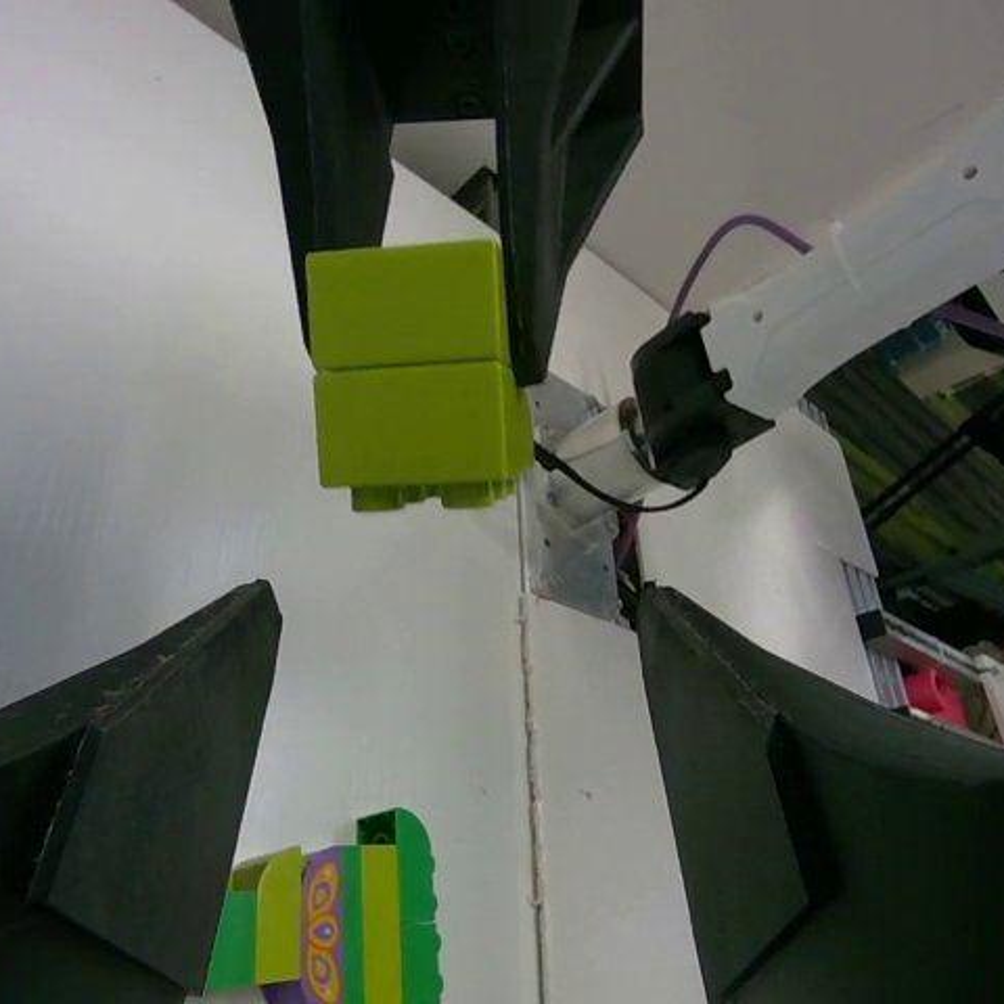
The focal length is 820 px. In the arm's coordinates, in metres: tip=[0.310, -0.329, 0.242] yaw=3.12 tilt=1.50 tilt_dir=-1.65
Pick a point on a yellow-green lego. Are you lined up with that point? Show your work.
Yellow-green lego: pixel (421, 402)
Spot straight below the gripper: (69, 841)
Gap right in the image ~ -0.023 m (measured in the arm's xy plane; from this camera angle, the point appears right of the landing spot)
Gap up in the image ~ 0.021 m
Image right, in the arm's axes = (cos(yaw), sin(yaw)) = (cos(3.12), sin(3.12)) = (-1.000, 0.022)
Image up, in the arm's axes = (-sin(yaw), cos(yaw)) = (-0.022, -1.000)
Move = gap right * image right + gap up * image up = -0.023 * (-1.000, 0.022) + 0.021 * (-0.022, -1.000) = (0.023, -0.022) m
Goal = tip + move = (0.310, -0.329) + (0.023, -0.022) = (0.333, -0.351) m
Distance to move = sqrt(0.023**2 + (-0.022)**2) = 0.032 m
Lined up (within 0.02 m)? 0.032 >= 0.02, so no
